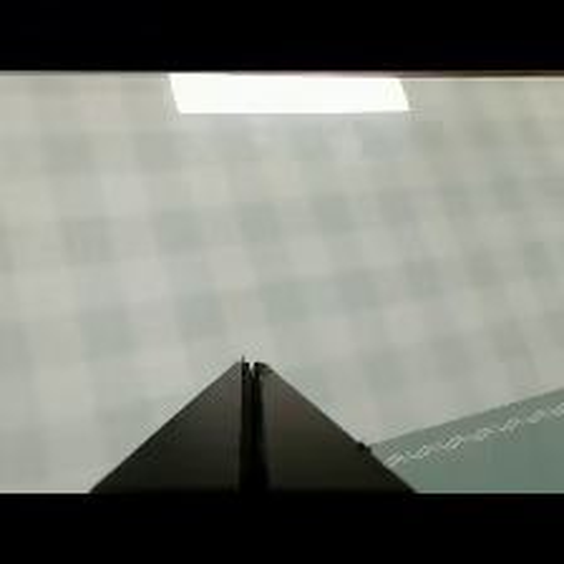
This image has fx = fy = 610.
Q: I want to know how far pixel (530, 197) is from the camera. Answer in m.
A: 0.664 m
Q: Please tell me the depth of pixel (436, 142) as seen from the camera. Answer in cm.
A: 64.2 cm
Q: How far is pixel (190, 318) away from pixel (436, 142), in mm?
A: 339 mm
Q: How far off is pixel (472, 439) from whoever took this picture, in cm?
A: 54.3 cm
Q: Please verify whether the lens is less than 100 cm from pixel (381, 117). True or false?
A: true
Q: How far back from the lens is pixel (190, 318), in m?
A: 0.490 m
